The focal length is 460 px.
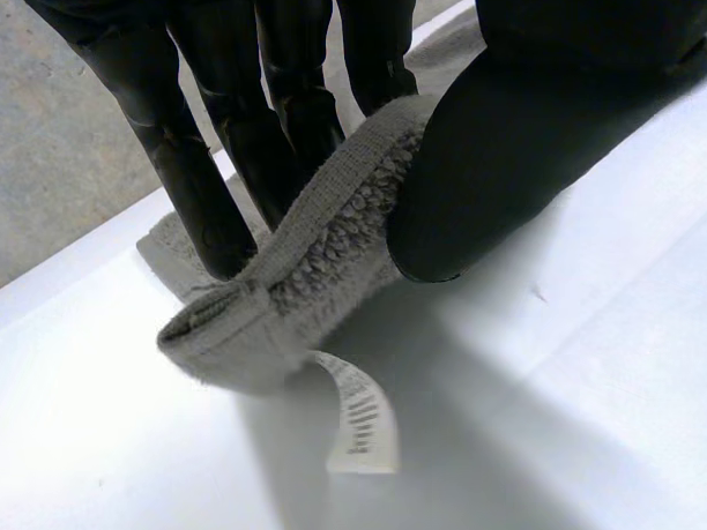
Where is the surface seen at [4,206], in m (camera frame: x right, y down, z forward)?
(-0.400, -0.068, 0.520)

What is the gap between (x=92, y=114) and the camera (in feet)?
1.729

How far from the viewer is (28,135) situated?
19.98 inches

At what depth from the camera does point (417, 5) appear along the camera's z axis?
65.3 centimetres

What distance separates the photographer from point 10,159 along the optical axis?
0.508 m

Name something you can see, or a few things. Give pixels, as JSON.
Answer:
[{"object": "white label", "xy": [361, 418]}]

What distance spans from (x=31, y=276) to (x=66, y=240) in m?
0.059

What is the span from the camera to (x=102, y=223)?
0.567 metres

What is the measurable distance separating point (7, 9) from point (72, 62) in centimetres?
6.6

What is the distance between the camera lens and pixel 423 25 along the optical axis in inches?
25.69

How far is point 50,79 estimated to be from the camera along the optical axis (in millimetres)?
499

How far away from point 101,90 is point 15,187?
148 mm

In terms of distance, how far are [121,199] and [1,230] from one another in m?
0.132

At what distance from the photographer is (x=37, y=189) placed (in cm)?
52.8

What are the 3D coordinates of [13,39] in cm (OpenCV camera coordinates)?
(-35.5, -23.5, 47.5)
